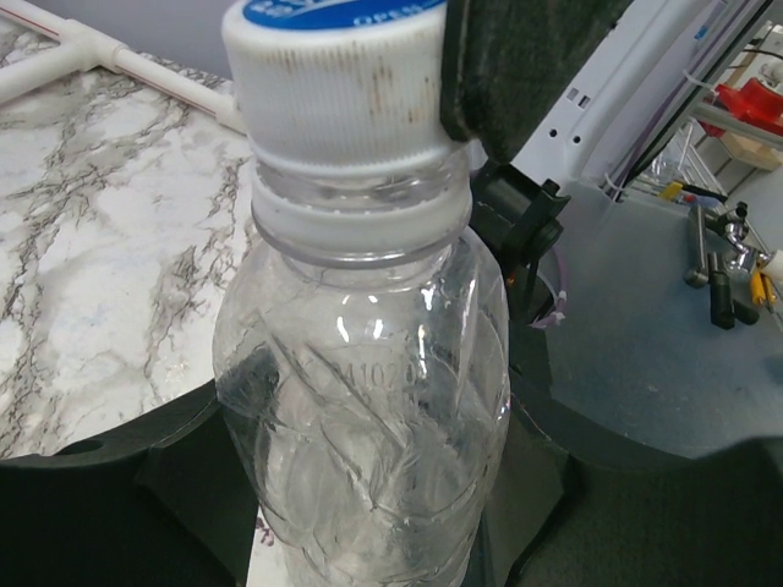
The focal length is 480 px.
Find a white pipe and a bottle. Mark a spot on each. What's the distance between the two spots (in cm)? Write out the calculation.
White pipe: pixel (28, 73), depth ~ 47.8 cm
Bottle: pixel (360, 354), depth ~ 7.4 cm
Offset across the image ~ 43.4 cm
Depth offset = 47.8 - 7.4 = 40.4 cm
Total distance = sqrt(offset across the image**2 + depth offset**2) = sqrt(43.4**2 + 40.4**2) = 59.3 cm
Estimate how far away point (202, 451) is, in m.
0.09
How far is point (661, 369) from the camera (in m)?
0.52
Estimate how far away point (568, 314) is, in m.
0.53
